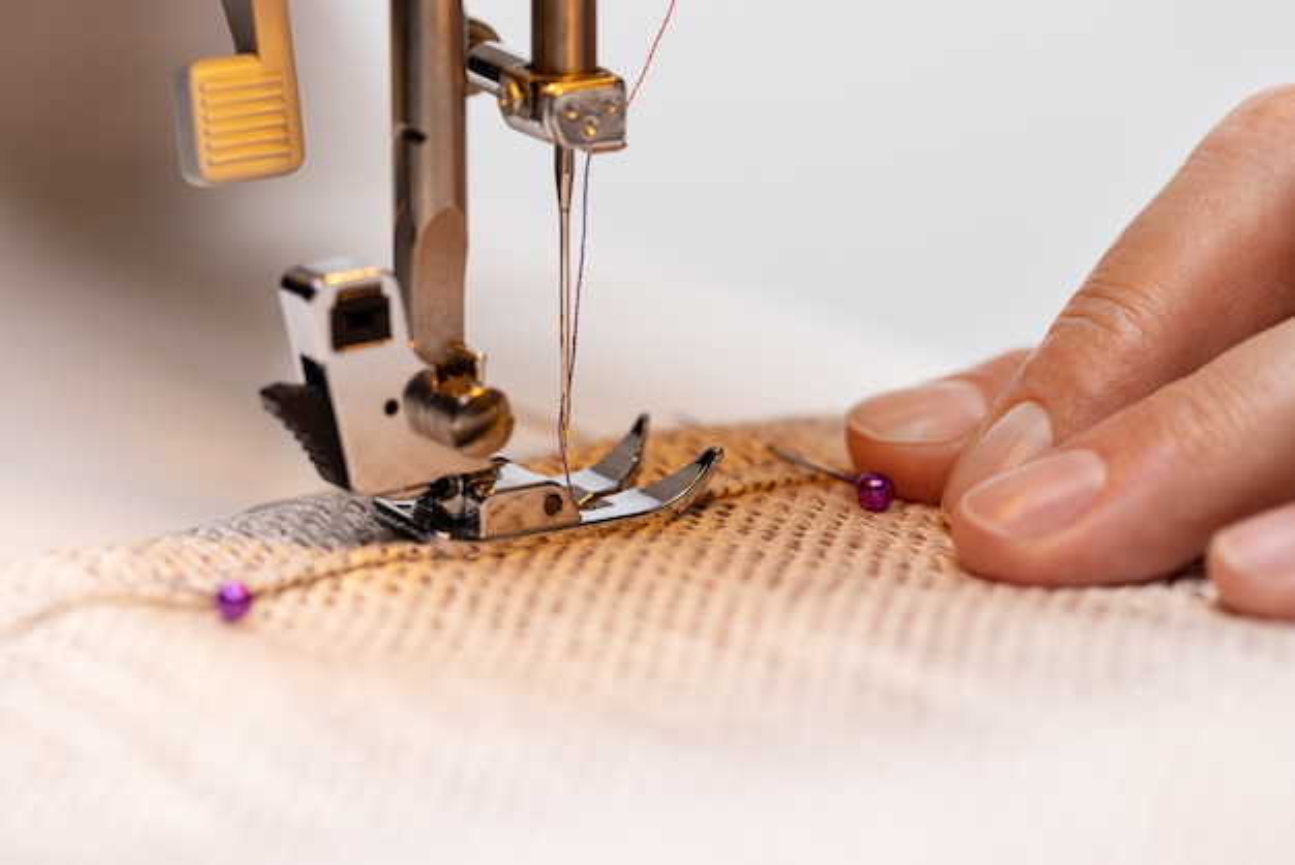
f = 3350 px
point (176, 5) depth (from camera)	0.350 m
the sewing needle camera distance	0.282 m
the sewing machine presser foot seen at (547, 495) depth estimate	0.285 m
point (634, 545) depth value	0.285 m
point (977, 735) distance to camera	0.248 m
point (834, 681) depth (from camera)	0.256 m
